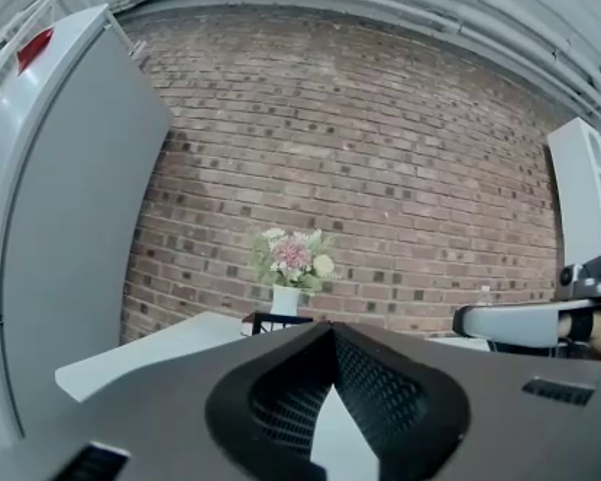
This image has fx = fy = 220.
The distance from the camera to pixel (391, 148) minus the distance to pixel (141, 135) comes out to 16.8 cm.
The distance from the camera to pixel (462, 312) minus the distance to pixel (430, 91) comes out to -74.3 cm.
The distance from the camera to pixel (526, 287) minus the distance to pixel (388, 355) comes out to 70.4 cm.
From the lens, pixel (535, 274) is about 78.0 cm away.
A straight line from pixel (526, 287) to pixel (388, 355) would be 133.2 cm long.
